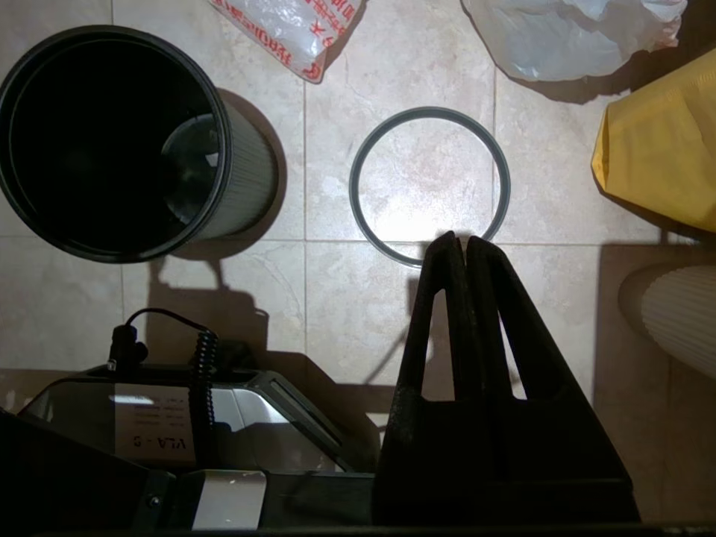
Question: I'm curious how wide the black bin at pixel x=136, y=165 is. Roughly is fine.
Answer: Just about 25 cm.

